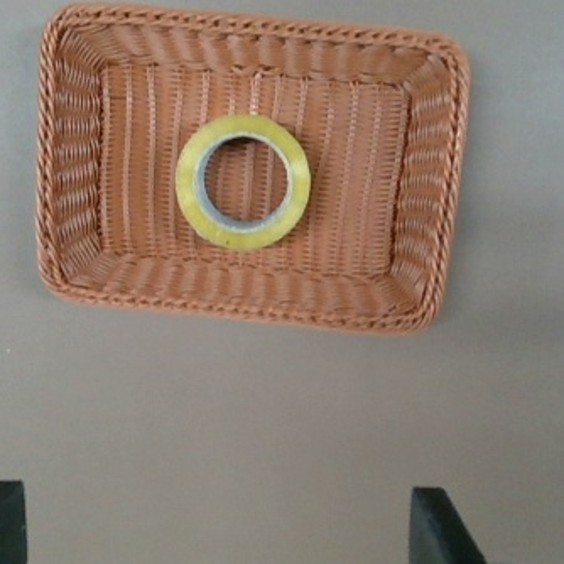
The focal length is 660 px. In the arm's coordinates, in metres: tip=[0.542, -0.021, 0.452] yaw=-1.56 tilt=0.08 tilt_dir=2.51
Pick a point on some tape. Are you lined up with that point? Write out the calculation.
Tape: pixel (242, 235)
Spot straight below the gripper: (273, 268)
Error right in the picture ≈ -0.024 m
Error up in the picture ≈ 0.035 m
Picture right, in the arm's axes = (cos(yaw), sin(yaw)) = (cos(-1.56), sin(-1.56)) = (0.011, -1.000)
Picture up, in the arm's axes = (-sin(yaw), cos(yaw)) = (1.000, 0.011)
Move = error right × picture right + error up × picture up = -0.024 × (0.011, -1.000) + 0.035 × (1.000, 0.011) = (0.035, 0.024) m
Goal = tip + move = (0.542, -0.021) + (0.035, 0.024) = (0.577, 0.003) m
Distance to move = √(0.035² + 0.024²) = 0.042 m
Lined up (within 0.02 m)? 0.042 ≥ 0.02, so no
